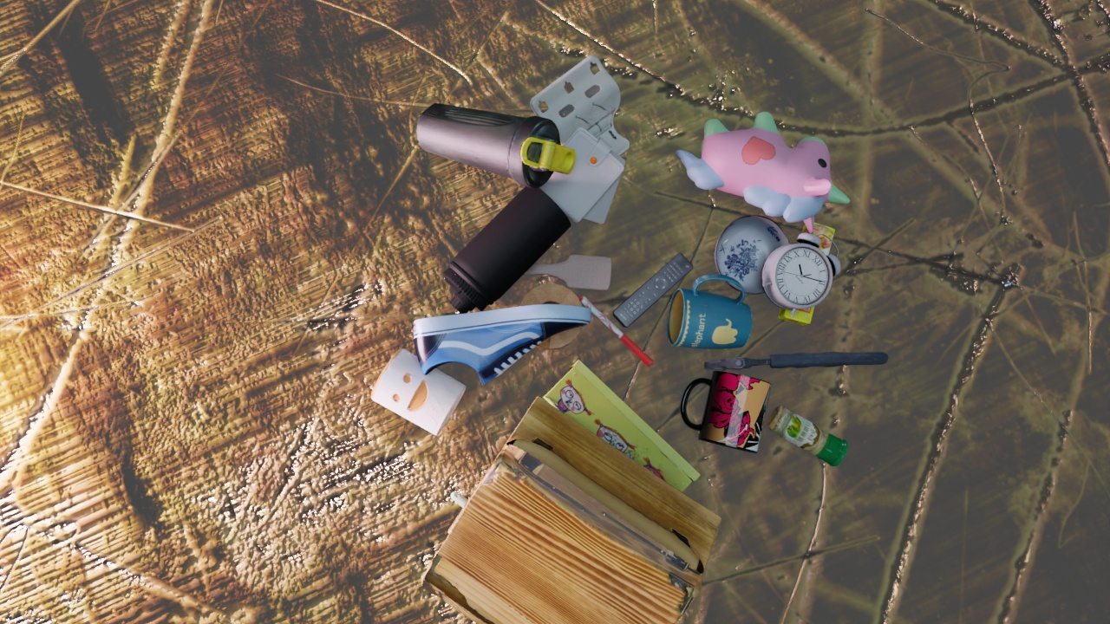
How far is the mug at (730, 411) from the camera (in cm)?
111.6
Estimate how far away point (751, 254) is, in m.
1.125
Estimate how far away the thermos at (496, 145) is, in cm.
110.3
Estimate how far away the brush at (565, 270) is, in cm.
116.1
